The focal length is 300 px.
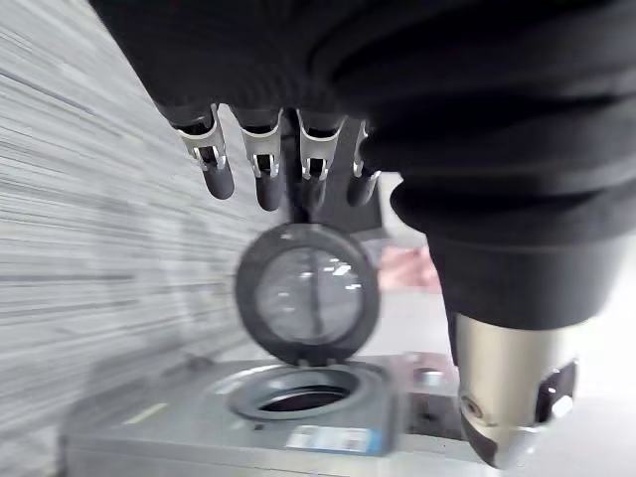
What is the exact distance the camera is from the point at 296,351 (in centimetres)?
92.4

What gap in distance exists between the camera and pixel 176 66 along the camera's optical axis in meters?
0.068

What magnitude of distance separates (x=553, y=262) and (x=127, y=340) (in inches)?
34.10

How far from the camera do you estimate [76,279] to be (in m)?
0.647

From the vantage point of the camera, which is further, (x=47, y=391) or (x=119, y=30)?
(x=47, y=391)

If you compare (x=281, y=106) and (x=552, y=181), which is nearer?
(x=552, y=181)

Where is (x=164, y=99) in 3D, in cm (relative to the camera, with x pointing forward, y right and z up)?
(8.0, -4.3, 3.9)

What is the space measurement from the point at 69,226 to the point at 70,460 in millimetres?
470

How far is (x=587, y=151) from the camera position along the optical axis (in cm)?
4.7

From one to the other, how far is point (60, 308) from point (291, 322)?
21.69 inches

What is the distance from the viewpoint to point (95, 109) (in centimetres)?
73.9

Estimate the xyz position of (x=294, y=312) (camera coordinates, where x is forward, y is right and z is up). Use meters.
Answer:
(0.933, -0.096, -0.201)

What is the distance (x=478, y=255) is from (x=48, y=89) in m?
0.928

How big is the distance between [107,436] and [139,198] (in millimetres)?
552

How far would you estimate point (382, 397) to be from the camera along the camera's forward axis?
0.548 meters

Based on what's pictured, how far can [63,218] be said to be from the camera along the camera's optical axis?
2.112ft

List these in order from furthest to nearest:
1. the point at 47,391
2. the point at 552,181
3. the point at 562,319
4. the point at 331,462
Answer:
the point at 47,391, the point at 331,462, the point at 562,319, the point at 552,181

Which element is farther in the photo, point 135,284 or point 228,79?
point 135,284

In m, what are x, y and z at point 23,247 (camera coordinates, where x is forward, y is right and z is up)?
(0.575, -0.579, 0.000)

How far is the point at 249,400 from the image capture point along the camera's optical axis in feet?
2.075

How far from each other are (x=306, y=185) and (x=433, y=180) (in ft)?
0.579

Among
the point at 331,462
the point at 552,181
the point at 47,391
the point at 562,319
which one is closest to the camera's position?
the point at 552,181

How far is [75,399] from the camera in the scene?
602 millimetres
